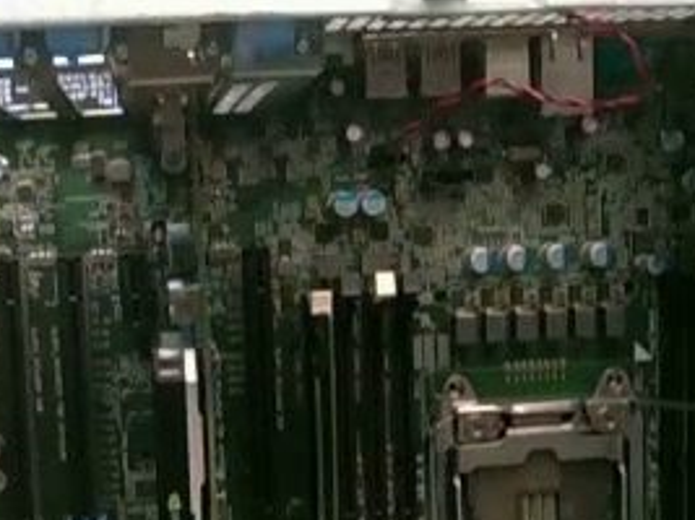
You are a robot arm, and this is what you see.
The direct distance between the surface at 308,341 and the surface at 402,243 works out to 4.6 centimeters.
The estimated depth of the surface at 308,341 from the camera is 34.4 centimeters.
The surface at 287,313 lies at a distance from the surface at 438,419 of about 6.3 centimeters.
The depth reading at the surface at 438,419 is 35.5 centimeters.
